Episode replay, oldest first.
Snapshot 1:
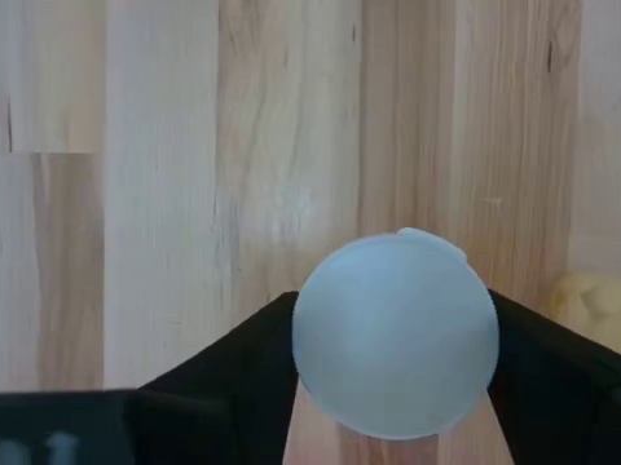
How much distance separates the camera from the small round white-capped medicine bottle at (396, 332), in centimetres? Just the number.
8.6
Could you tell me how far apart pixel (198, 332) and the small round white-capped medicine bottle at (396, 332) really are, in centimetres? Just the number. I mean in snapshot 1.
10.1
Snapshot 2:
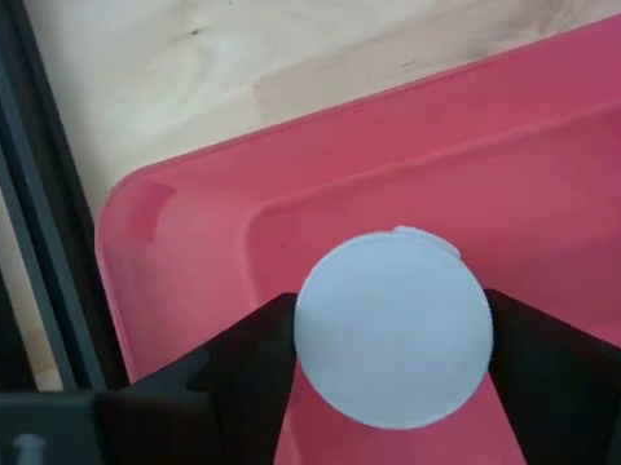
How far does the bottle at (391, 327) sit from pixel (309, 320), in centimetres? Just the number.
1.9
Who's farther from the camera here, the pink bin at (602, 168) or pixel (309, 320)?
pink bin at (602, 168)
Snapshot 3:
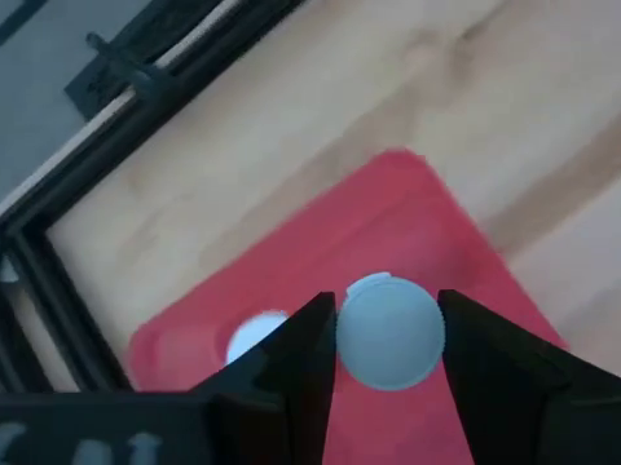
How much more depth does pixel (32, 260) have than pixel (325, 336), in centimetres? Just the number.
23.6
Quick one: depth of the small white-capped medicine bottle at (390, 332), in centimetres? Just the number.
9.2
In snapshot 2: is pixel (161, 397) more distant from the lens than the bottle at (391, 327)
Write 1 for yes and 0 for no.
0
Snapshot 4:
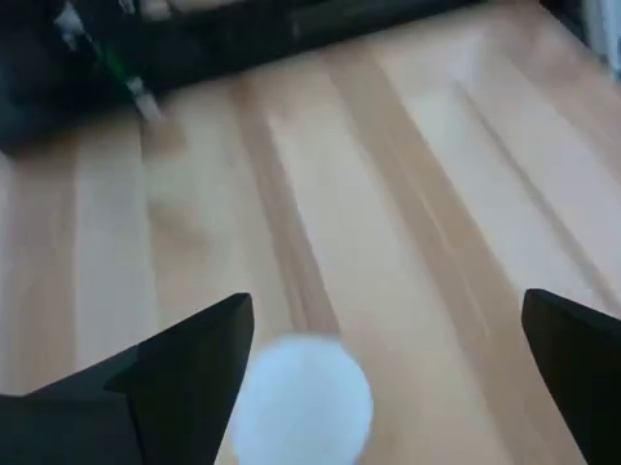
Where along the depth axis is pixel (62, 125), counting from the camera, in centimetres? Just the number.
31.8
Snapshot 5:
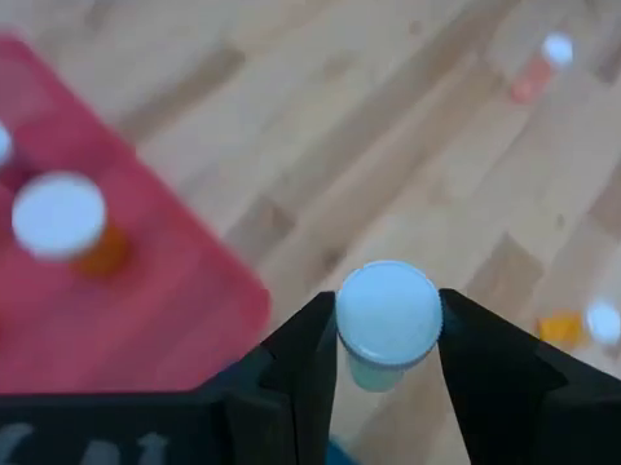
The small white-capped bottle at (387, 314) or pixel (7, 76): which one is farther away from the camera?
pixel (7, 76)
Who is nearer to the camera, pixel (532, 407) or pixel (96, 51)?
pixel (532, 407)
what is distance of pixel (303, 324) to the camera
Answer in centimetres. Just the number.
8.4
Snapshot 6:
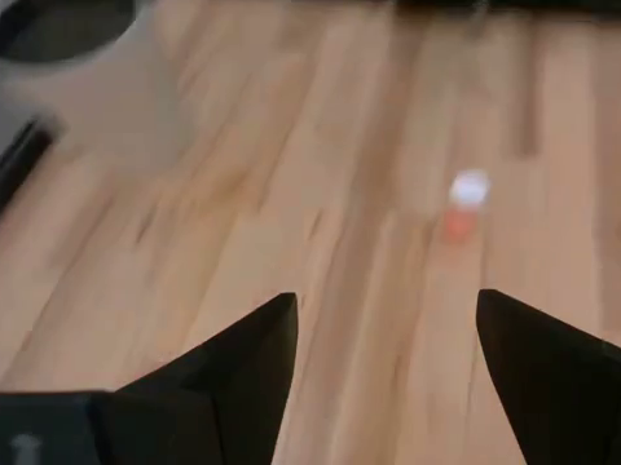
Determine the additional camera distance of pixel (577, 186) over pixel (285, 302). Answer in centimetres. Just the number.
25.8
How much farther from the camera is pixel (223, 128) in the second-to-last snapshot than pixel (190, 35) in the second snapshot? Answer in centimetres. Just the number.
16.4
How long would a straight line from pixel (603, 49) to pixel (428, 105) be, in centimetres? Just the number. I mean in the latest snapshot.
21.1
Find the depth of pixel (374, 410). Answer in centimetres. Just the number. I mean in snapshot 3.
25.2
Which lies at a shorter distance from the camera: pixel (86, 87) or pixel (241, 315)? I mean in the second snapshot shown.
pixel (241, 315)
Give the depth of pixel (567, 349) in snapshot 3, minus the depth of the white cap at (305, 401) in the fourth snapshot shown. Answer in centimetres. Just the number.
7.7
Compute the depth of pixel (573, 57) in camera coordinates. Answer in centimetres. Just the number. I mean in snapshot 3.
23.3
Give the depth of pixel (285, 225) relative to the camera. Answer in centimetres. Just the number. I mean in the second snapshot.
17.4
